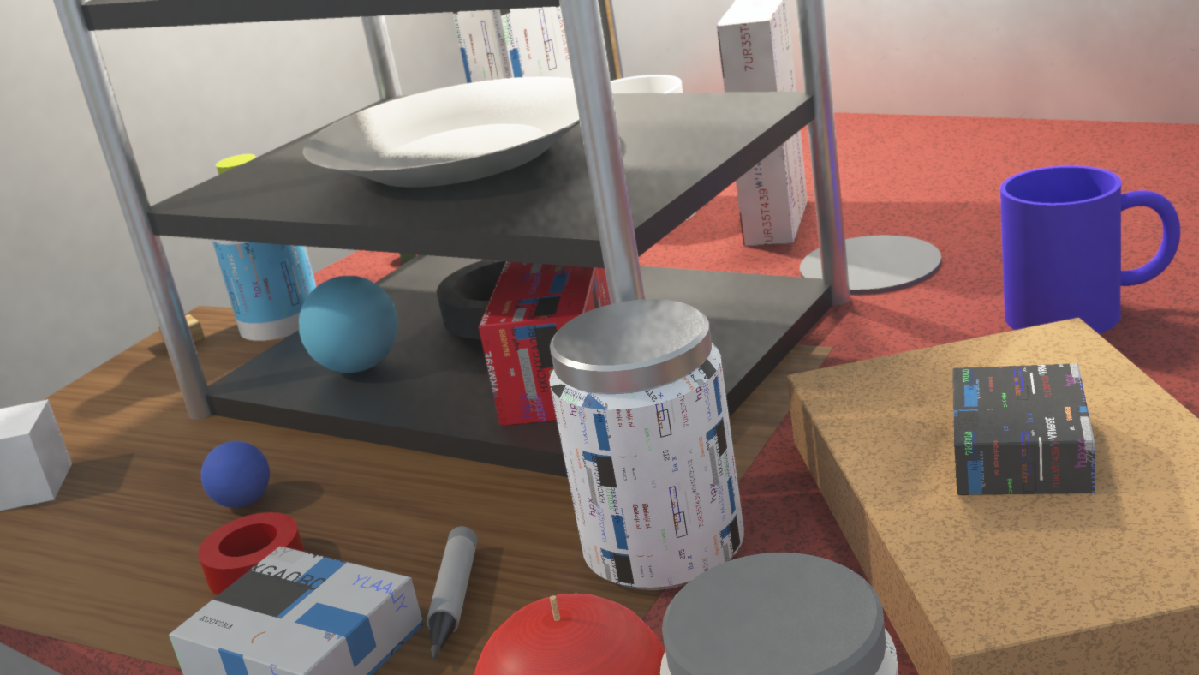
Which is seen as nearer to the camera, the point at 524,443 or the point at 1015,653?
the point at 1015,653

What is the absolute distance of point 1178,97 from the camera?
1135 mm

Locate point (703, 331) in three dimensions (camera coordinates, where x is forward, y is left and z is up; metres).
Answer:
(0.613, -0.049, 0.003)

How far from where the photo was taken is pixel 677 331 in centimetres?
61.5

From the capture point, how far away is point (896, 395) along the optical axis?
69.3 centimetres

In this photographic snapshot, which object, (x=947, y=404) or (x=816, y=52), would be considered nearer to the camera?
(x=947, y=404)

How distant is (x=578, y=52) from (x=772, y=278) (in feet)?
1.17

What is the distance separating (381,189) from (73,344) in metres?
0.54

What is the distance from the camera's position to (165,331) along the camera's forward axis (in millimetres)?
884

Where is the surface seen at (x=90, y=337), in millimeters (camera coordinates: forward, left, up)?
(1224, 476, 0)

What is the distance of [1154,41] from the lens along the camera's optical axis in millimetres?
1128

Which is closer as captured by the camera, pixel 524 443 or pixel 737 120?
pixel 524 443

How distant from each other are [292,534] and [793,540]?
0.27 metres

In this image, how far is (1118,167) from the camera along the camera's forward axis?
107.1 cm

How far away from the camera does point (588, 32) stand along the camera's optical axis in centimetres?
61.2

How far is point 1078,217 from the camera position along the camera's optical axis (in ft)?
2.56

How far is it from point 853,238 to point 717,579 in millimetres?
601
